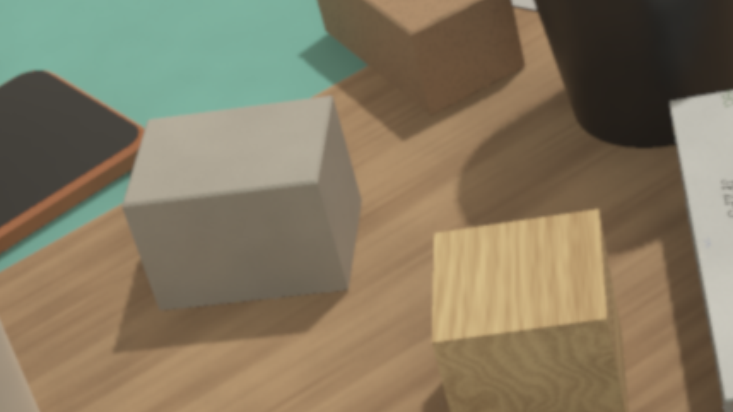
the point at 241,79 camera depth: 68.9 cm
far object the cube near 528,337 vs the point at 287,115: The point at 287,115
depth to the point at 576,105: 61.4 cm
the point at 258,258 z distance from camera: 58.0 cm
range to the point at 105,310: 60.3 cm
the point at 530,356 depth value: 49.5 cm
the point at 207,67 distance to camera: 69.9 cm
